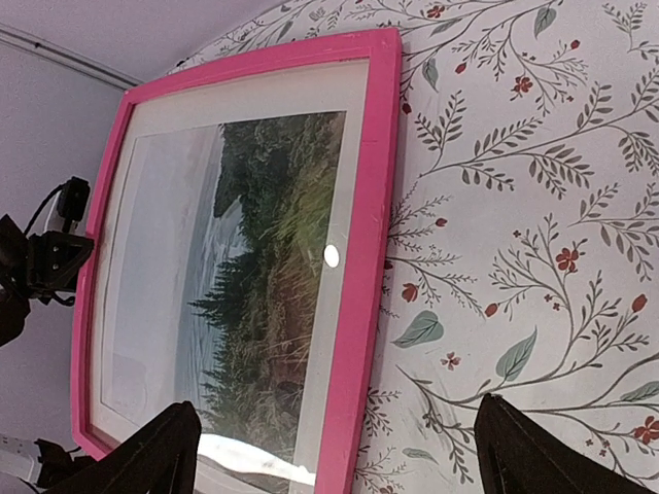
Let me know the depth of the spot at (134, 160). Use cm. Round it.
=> 36
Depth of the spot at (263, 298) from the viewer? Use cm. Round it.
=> 26
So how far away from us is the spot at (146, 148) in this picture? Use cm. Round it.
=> 35
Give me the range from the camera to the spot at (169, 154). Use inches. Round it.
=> 13
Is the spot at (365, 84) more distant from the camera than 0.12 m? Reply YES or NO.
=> YES.
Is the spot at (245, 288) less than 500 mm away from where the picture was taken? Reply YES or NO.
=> YES.
